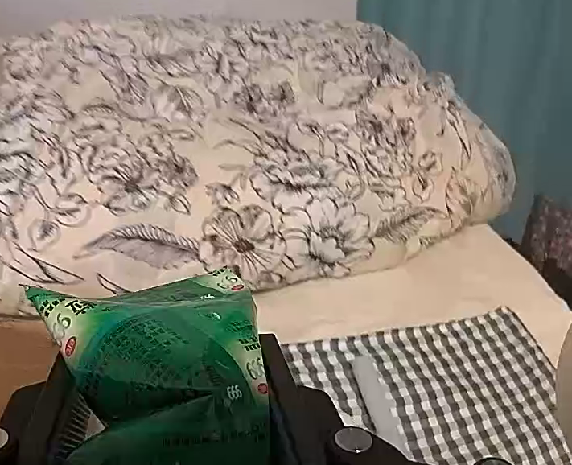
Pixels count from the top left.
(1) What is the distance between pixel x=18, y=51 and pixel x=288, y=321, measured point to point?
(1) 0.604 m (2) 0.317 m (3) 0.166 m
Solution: (1)
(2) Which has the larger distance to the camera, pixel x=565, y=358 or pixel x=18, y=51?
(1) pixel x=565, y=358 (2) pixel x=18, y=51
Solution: (2)
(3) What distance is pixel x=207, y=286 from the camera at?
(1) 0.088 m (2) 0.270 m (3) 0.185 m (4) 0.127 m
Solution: (4)
